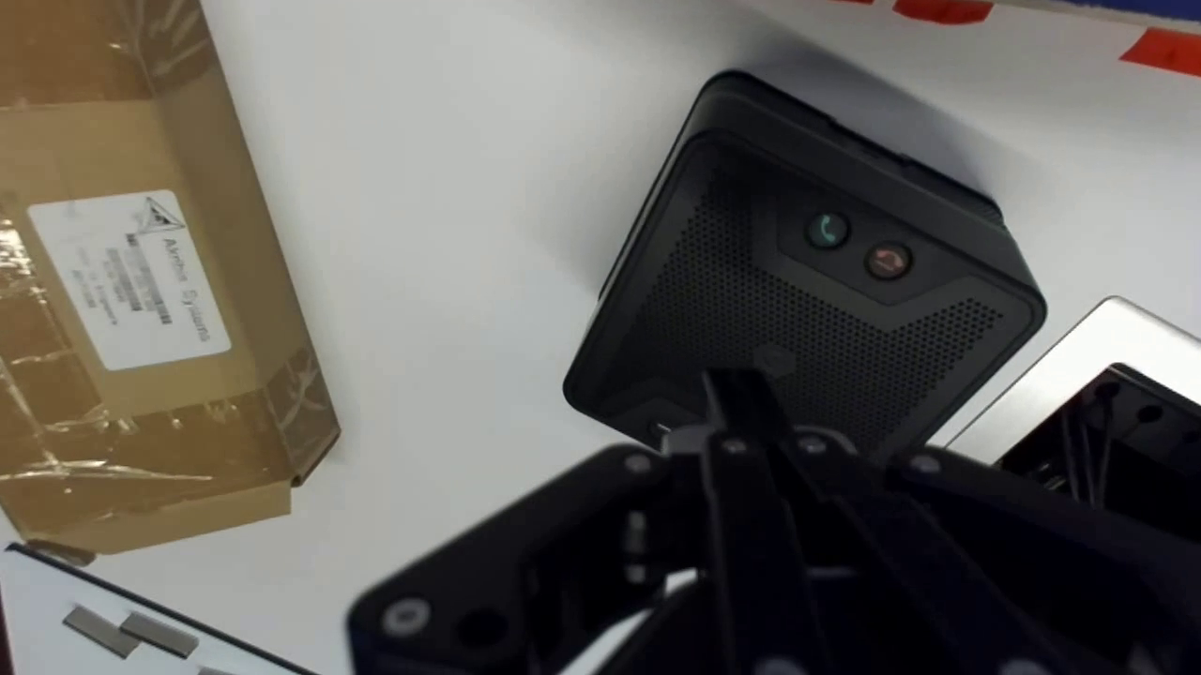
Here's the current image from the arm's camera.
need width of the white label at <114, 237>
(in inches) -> 2.1 inches
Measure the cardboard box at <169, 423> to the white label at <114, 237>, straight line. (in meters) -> 0.092 meters
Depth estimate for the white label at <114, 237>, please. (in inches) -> 10.9 inches
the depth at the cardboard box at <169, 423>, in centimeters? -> 32.2 centimeters
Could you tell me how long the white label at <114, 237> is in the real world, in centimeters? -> 7.4 centimeters
